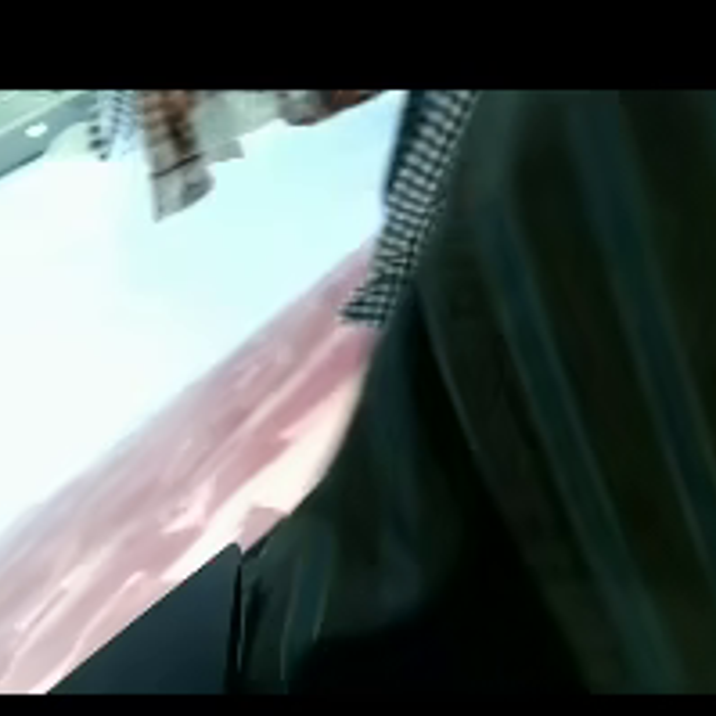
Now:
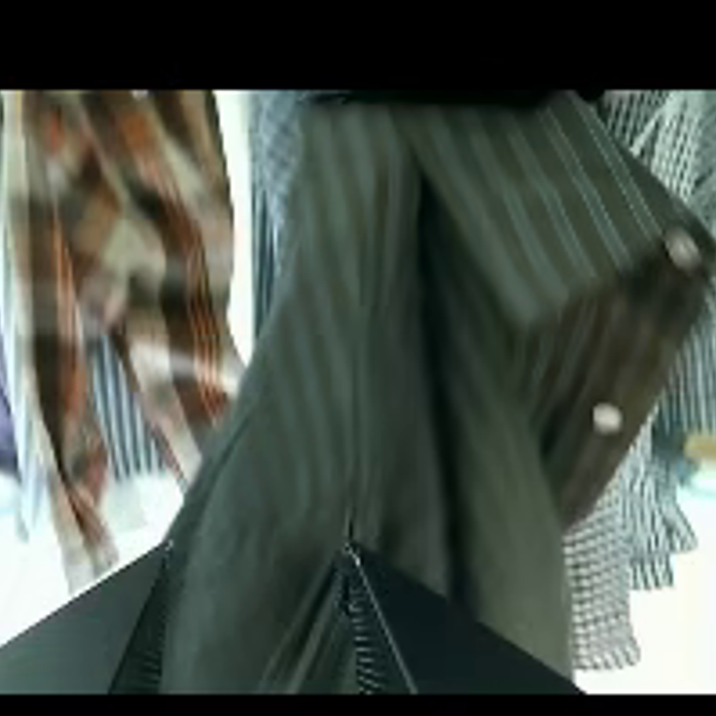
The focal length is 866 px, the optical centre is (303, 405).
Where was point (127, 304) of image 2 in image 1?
out of view
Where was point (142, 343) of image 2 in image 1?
out of view
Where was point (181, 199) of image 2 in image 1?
out of view
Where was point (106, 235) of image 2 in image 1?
out of view
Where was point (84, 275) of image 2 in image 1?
out of view
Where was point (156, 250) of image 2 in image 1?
out of view
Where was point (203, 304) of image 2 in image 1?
out of view
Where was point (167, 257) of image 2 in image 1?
out of view
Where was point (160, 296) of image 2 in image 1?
out of view
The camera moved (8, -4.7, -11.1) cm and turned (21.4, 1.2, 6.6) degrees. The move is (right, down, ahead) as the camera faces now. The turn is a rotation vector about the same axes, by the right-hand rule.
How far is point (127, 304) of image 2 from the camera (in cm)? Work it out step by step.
Same point in image 1: out of view, so can't triangulate
Estimated depth ≈ 93.1 cm
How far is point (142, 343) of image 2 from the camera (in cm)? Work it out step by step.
Same point in image 1: out of view, so can't triangulate
Estimated depth ≈ 95.1 cm
